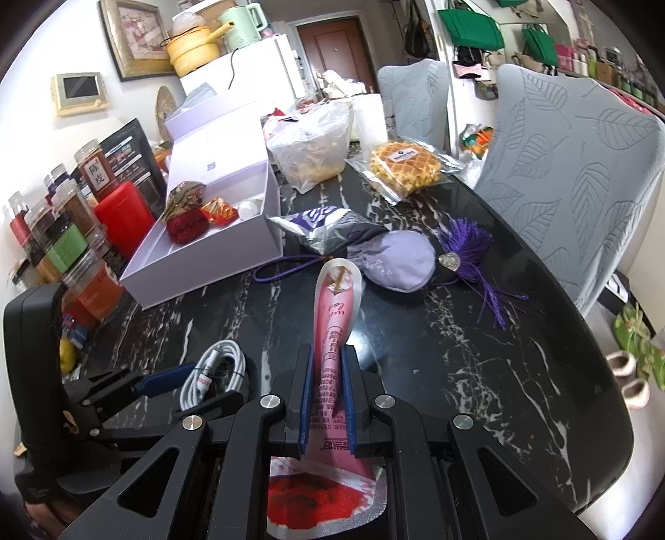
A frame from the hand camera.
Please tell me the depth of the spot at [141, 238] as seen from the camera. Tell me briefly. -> The camera is 38.8 centimetres from the spot at [141, 238].
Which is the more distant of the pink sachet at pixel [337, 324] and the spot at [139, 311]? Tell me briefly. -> I think the spot at [139, 311].
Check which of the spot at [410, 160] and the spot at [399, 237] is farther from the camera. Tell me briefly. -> The spot at [410, 160] is further.
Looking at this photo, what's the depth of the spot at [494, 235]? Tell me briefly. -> Its depth is about 22.7 centimetres.
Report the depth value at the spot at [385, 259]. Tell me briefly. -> Its depth is about 19.8 centimetres.
